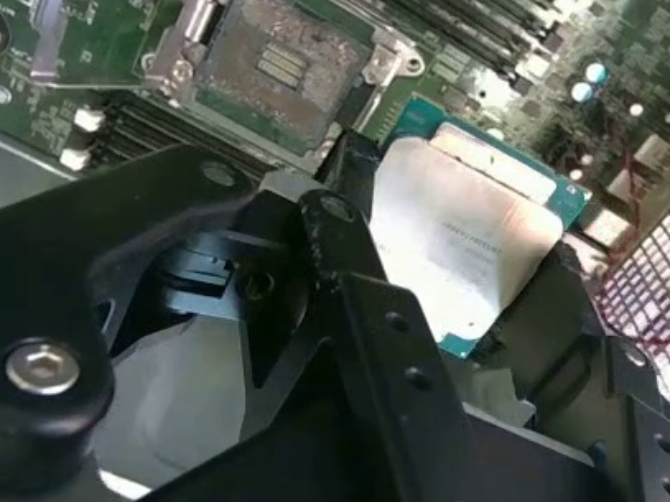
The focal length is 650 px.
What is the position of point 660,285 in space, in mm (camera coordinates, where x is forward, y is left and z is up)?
(236, -124, -13)

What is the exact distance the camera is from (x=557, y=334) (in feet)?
0.432

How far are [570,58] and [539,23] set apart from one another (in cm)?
2.2

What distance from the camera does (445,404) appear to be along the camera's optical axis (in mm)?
78

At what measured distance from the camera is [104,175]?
0.098 metres

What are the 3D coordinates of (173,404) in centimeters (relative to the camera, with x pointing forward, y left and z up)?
(40.0, 9.5, -9.1)

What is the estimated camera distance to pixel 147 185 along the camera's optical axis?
100mm

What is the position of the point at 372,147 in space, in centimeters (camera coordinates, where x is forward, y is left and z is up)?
(14.5, -0.9, 2.3)

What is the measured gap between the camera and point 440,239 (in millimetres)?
144

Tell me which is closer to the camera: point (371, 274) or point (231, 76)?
point (371, 274)

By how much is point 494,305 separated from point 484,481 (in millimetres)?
85

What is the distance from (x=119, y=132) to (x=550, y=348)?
0.228 meters

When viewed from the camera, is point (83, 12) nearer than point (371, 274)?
No

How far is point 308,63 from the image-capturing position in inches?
10.80

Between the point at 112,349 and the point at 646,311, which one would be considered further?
the point at 646,311

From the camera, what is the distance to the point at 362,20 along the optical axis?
0.868 ft

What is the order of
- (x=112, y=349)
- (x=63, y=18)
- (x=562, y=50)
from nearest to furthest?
(x=112, y=349) → (x=63, y=18) → (x=562, y=50)

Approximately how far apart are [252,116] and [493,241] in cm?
17.2

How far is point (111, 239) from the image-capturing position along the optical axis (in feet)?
0.285

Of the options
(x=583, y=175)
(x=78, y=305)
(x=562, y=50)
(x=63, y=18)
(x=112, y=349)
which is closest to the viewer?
(x=78, y=305)

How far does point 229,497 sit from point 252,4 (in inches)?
9.21

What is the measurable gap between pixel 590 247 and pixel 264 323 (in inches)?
8.01

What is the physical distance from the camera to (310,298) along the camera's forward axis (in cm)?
9.9
